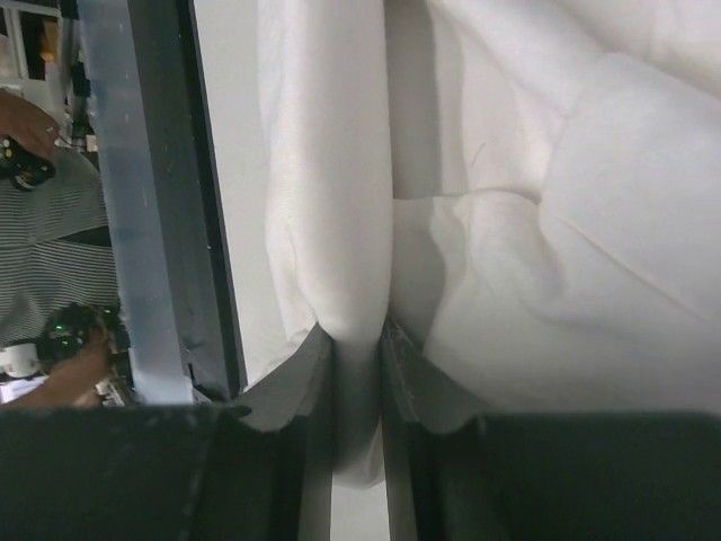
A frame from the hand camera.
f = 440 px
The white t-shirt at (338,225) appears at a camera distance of 5.0 inches.
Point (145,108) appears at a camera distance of 16.3 inches.
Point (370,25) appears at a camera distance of 5.0 inches.
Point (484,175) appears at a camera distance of 4.7 inches.
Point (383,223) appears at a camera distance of 5.2 inches.
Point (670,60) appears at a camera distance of 3.2 inches.
